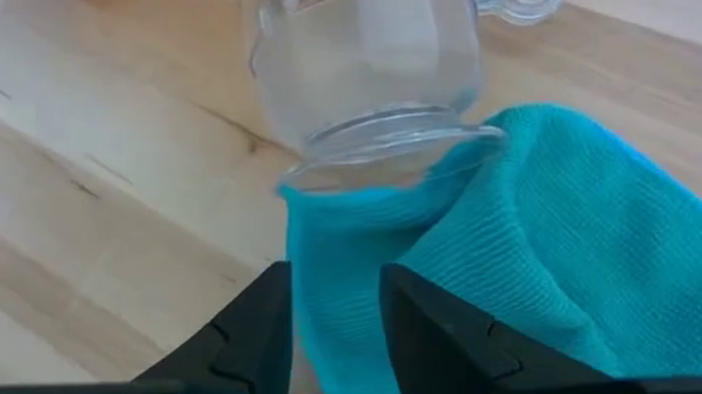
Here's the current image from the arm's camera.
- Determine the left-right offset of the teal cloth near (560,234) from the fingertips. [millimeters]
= right: 71
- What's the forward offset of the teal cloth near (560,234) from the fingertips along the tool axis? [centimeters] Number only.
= 3.9
